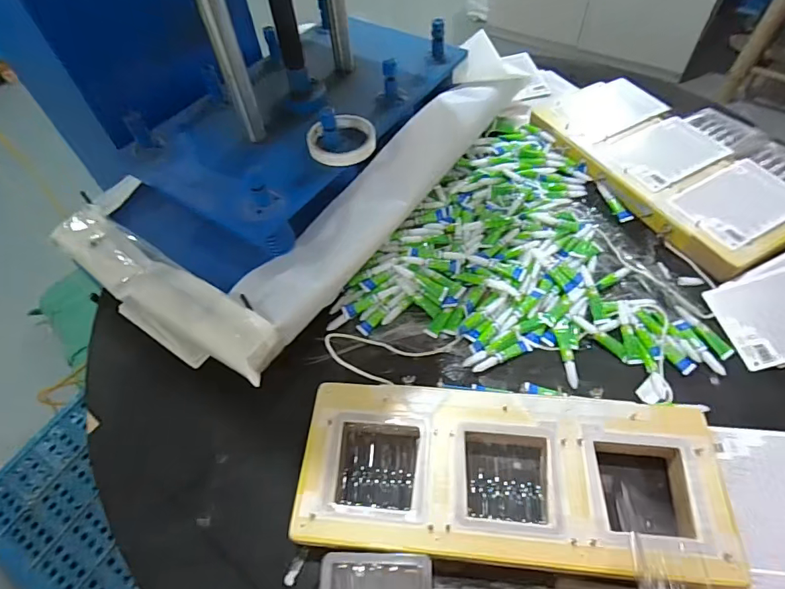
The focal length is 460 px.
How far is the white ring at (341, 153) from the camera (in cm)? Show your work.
Edge pixels: (306, 140), (376, 140)
True span ≈ 9.6 cm
Apparent span = 376 - 306 = 70 px
Depth = focal length × true span / apparent span = 460 × 9.6 / 70 = 63.1 cm
